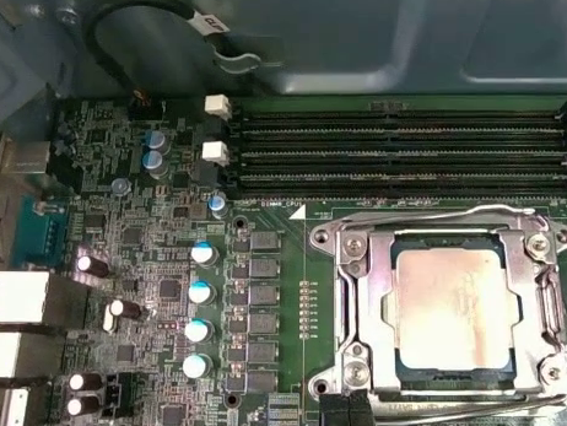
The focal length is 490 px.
spatial distance point [57, 318] to the cpu cover located at [455, 307] (centimetres)	13.9
estimated depth of the cpu cover located at [455, 307] (centimetres)	17.0
closest to lens, point [367, 271] or point [356, 422]	point [356, 422]
